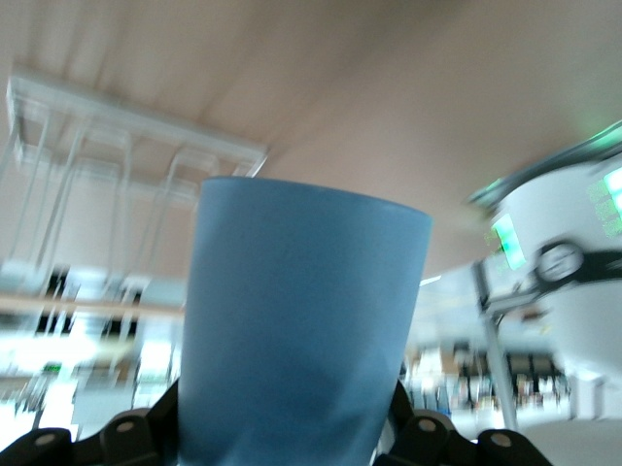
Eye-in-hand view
Input: I'm trying to figure out how much farther back the surface at column 262, row 60 is than the light-blue cup @ column 301, row 319. Any idea in mm?
Output: 199
Input: Compute the depth of the surface at column 414, row 46 in camera coordinates. I need it in mm.
Output: 289
Input: Checking: how far is the light-blue cup @ column 301, row 319 from the surface at column 414, row 46 in mm?
Output: 268
Input: Is the surface at column 411, row 95 located more distant from the camera compared to the surface at column 370, row 445?
Output: yes
